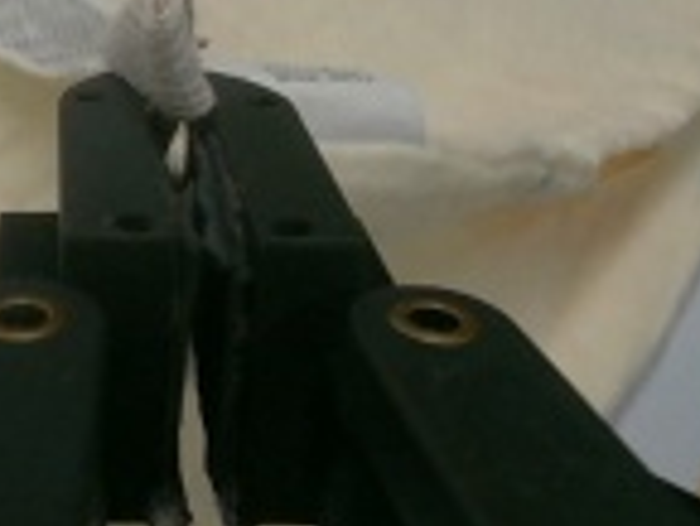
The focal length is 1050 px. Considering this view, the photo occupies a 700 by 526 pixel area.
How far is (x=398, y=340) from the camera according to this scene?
77mm

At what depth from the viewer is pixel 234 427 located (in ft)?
0.286

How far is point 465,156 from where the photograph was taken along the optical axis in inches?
6.78

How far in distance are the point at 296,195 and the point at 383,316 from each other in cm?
1.6

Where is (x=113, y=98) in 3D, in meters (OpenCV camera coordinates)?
(-0.024, -0.017, 0.107)

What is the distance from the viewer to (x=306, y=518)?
0.291 feet

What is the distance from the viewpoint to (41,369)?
0.229 ft

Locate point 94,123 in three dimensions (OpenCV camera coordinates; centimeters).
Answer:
(-2.5, -1.4, 9.9)

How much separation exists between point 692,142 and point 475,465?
0.165 meters

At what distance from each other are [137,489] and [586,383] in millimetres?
105

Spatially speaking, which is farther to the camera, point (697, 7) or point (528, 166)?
point (697, 7)

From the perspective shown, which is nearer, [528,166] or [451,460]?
[451,460]

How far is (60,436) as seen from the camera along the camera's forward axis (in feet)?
0.209

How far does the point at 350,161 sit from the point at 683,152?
0.087 meters

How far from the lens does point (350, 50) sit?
7.97 inches

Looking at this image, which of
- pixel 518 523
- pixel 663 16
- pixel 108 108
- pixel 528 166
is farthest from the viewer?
pixel 663 16

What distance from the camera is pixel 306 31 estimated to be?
0.665 feet

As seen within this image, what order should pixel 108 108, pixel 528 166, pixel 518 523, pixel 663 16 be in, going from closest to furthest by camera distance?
pixel 518 523, pixel 108 108, pixel 528 166, pixel 663 16

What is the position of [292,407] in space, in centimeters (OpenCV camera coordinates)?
(-0.5, 1.2, 8.7)

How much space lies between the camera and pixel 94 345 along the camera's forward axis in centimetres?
7.3

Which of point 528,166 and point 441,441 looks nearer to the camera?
point 441,441
